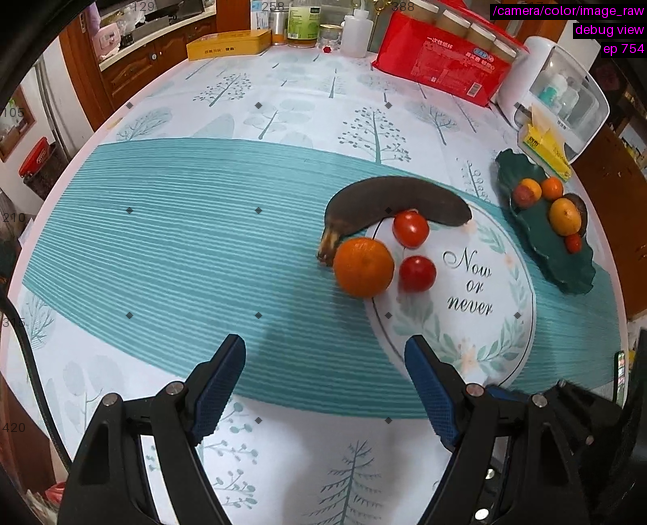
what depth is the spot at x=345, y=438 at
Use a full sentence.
The camera's distance to the spot at x=345, y=438 comes out to 134 millimetres.

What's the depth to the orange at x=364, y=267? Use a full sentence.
The orange at x=364, y=267 appears at a camera distance of 148 millimetres.

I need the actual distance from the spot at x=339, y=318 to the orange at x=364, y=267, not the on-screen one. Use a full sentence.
The distance of the spot at x=339, y=318 from the orange at x=364, y=267 is about 41 millimetres.

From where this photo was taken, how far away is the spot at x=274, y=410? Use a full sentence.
The camera is separated from the spot at x=274, y=410 by 137 millimetres.

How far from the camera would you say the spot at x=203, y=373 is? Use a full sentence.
The spot at x=203, y=373 appears at a camera distance of 81 millimetres.

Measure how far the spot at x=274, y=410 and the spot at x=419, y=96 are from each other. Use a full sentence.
The straight-line distance between the spot at x=274, y=410 and the spot at x=419, y=96 is 492 millimetres.

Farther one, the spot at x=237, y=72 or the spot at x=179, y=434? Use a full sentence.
Given the spot at x=237, y=72 and the spot at x=179, y=434, the farther one from the lens is the spot at x=237, y=72.

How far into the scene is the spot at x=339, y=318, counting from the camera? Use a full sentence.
The distance between the lens and the spot at x=339, y=318 is 166 millimetres.

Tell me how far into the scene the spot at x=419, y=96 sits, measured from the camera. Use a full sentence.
The distance between the lens and the spot at x=419, y=96 is 334 millimetres.

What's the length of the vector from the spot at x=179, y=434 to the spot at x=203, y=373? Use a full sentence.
The estimated distance from the spot at x=203, y=373 to the spot at x=179, y=434 is 31 millimetres.

